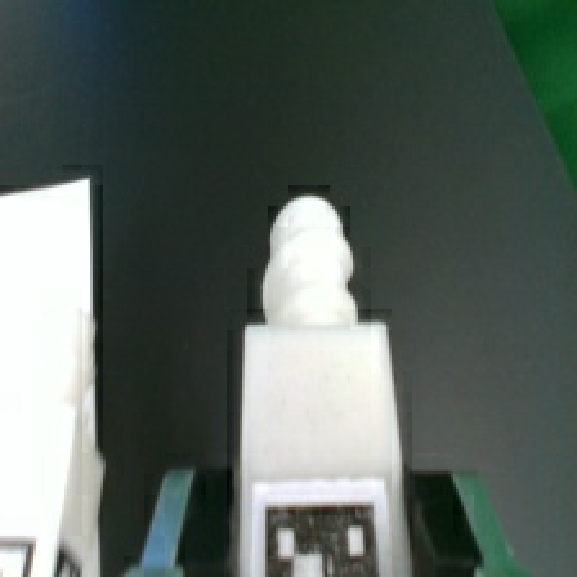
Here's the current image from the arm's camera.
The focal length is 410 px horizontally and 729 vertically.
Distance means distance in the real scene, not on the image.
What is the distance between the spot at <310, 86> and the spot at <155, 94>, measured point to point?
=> Roughly 8.2 cm
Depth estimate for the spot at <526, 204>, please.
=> Roughly 21.9 cm
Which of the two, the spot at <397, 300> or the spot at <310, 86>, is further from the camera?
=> The spot at <310, 86>
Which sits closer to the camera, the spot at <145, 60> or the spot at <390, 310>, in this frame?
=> The spot at <390, 310>
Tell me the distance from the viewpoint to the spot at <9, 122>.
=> Roughly 19.1 cm
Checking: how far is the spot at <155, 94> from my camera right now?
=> Roughly 20.9 cm
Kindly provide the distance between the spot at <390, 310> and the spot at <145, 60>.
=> Roughly 14.6 cm
